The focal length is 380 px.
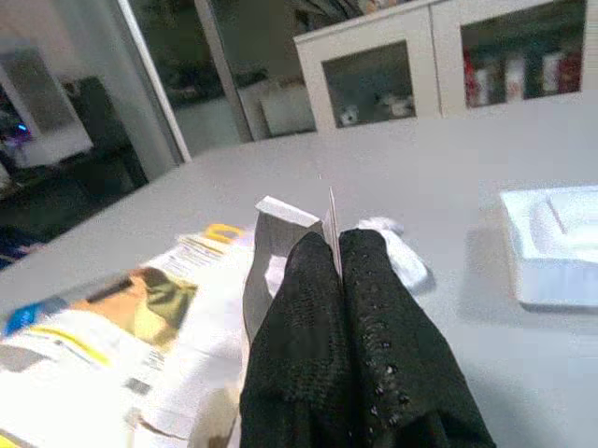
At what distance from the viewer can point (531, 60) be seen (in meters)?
0.888

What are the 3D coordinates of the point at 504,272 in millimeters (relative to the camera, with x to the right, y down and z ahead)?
(135, 31, 249)

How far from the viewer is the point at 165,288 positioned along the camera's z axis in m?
0.258

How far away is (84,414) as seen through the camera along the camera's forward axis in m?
0.180

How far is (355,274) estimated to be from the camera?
0.077 meters

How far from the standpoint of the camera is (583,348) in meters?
0.186

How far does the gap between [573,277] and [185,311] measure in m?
0.224

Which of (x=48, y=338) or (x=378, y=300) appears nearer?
(x=378, y=300)

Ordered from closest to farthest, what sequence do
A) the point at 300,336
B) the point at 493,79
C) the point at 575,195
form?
1. the point at 300,336
2. the point at 575,195
3. the point at 493,79

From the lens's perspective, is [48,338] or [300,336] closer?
[300,336]

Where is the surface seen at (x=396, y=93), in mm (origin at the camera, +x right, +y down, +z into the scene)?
(264, -362, 1037)

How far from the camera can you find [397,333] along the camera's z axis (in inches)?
2.44

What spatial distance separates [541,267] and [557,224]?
4.7 cm

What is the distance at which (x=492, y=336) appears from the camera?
0.684 feet

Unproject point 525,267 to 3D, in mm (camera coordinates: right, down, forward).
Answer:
(121, 23, 202)

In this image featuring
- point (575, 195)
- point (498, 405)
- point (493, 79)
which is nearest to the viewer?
point (498, 405)

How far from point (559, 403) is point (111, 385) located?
0.701 feet

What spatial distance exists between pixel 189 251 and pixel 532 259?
0.243 meters

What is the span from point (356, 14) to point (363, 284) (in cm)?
130.8

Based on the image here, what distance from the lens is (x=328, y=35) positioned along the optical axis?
96.1 cm

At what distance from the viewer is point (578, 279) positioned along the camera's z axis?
194mm

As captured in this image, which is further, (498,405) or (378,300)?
(498,405)

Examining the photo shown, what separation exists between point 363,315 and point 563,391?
0.161 meters
